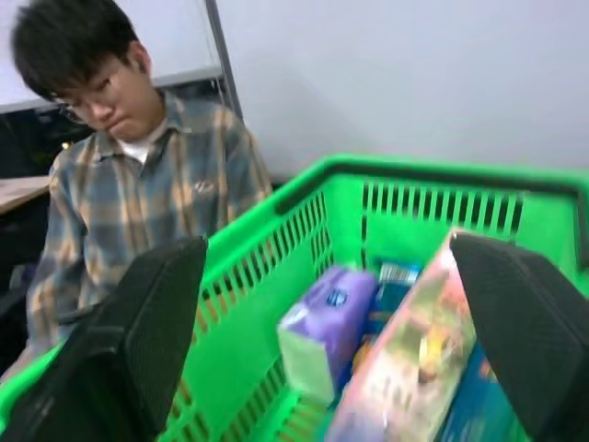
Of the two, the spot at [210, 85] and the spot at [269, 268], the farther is the spot at [210, 85].
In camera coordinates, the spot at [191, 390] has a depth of 28.2 centimetres.
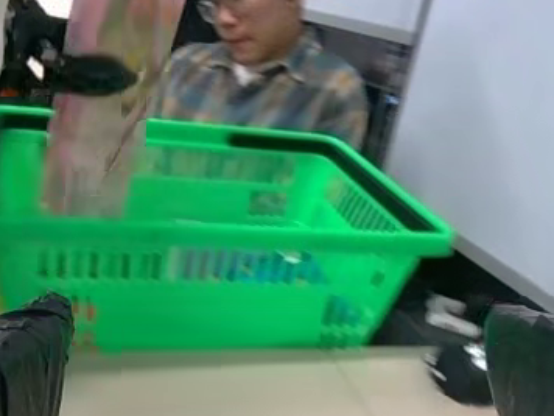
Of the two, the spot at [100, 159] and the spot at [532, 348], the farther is the spot at [100, 159].
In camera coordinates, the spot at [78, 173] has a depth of 50.1 centimetres.
